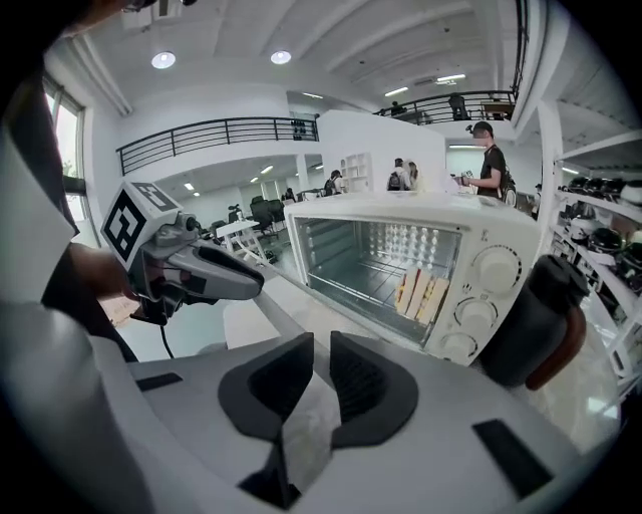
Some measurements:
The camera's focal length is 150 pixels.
Comparing the point at (382, 123) and the point at (447, 218), the more distant object is the point at (382, 123).
The camera sees the point at (265, 217) at a depth of 11.4 ft.
The image puts the point at (321, 327) at a depth of 1.1 ft.
